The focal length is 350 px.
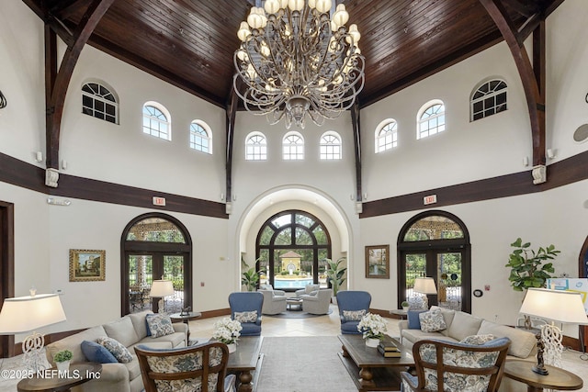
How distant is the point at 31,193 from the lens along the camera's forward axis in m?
6.83

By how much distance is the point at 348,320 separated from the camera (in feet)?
23.8

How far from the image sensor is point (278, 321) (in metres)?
9.95

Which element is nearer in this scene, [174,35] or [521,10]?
[521,10]

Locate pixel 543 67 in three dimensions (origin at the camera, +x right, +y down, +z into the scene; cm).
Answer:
(514, -265, 723)

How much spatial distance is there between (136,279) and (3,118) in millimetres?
4588

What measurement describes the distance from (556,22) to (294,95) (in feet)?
19.5

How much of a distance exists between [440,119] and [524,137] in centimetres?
220

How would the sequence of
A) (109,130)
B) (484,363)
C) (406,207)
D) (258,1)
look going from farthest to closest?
(406,207), (109,130), (258,1), (484,363)

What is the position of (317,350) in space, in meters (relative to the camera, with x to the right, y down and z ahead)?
(0.46, 3.05, 6.93)

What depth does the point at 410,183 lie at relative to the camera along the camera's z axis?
994 cm

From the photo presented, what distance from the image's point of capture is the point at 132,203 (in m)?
8.83

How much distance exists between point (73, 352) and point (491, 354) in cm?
452

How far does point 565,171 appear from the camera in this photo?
673 centimetres

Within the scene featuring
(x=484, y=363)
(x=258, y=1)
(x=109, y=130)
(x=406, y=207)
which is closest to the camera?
(x=484, y=363)

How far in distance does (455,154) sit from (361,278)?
4.59 metres

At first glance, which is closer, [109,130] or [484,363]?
[484,363]

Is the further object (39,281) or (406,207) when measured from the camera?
(406,207)

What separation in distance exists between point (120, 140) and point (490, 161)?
29.4 feet

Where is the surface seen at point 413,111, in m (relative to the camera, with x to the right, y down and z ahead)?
(3.41, -2.40, 9.96)

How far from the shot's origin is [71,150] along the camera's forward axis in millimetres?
7688

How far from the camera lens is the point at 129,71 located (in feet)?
29.1

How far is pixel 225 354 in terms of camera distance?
346cm
